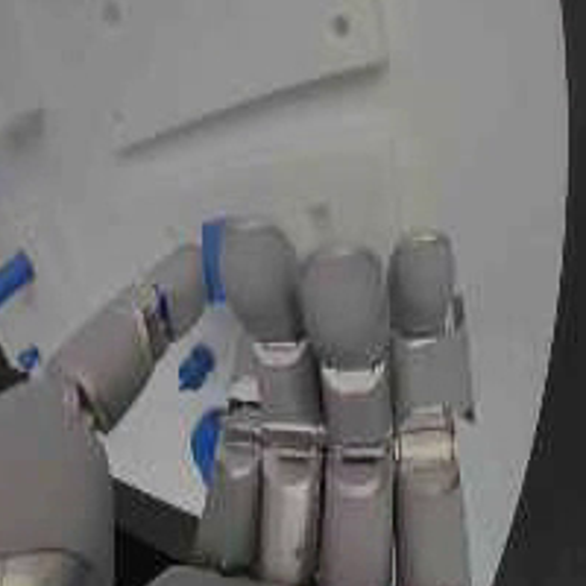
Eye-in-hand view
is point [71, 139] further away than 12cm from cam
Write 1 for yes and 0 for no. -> 1
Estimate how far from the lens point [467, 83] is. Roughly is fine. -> approximately 10cm
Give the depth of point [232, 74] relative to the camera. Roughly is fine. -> approximately 12cm
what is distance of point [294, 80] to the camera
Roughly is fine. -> approximately 11cm
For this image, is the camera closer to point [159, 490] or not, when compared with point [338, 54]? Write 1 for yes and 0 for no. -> 0
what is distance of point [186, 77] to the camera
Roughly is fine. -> approximately 12cm
